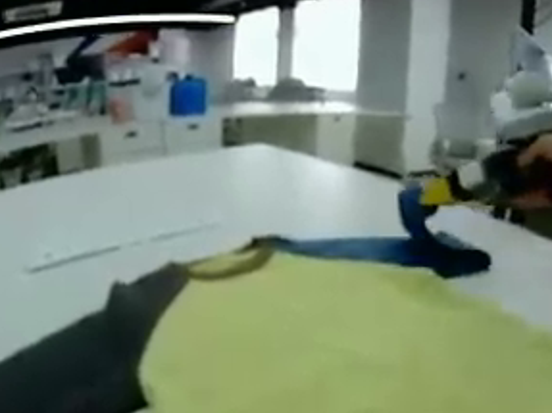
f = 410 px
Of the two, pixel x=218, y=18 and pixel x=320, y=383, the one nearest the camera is pixel x=320, y=383.
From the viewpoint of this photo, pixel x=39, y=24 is 490 centimeters away.
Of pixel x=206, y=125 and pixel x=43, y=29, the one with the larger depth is pixel x=43, y=29.
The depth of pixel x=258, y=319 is 36 centimeters.
